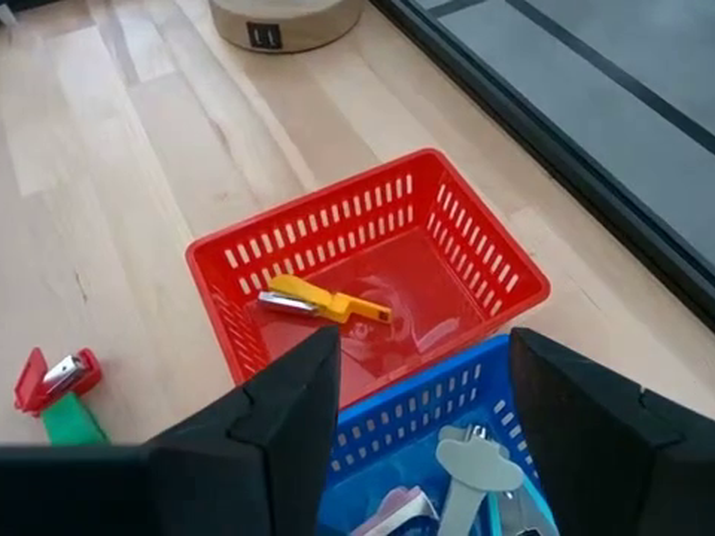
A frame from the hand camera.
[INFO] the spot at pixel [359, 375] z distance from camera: 0.270 m
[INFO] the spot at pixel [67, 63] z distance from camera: 0.433 m
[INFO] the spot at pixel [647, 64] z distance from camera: 1.733 m
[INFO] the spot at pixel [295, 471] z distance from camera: 0.071 m
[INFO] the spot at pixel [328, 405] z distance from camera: 0.090 m
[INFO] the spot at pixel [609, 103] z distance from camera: 1.621 m
